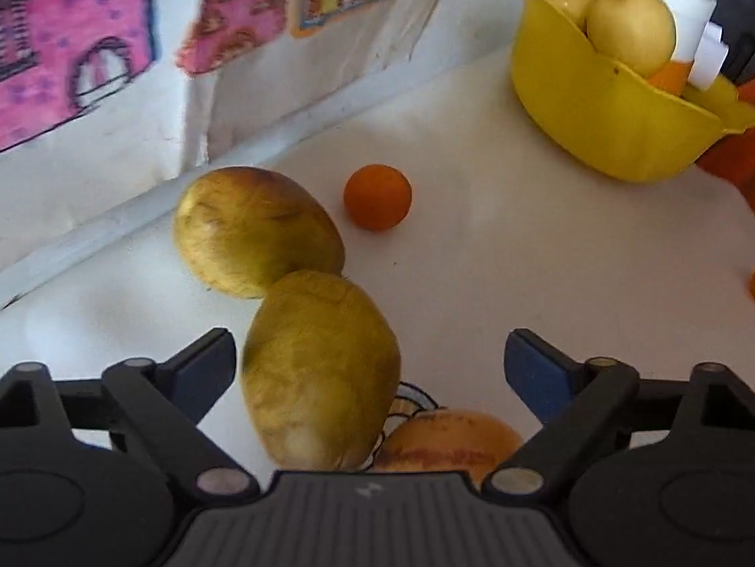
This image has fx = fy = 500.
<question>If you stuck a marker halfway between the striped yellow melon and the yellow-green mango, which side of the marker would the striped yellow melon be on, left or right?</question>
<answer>right</answer>
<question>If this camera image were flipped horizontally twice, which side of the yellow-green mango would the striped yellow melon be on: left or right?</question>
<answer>right</answer>
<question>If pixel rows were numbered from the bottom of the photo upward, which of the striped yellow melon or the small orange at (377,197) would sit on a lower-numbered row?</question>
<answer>the striped yellow melon</answer>
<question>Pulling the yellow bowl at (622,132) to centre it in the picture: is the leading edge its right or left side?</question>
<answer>left</answer>
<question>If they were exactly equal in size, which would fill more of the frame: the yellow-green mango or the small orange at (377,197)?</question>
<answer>the yellow-green mango</answer>
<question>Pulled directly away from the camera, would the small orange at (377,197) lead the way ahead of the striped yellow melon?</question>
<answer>yes</answer>
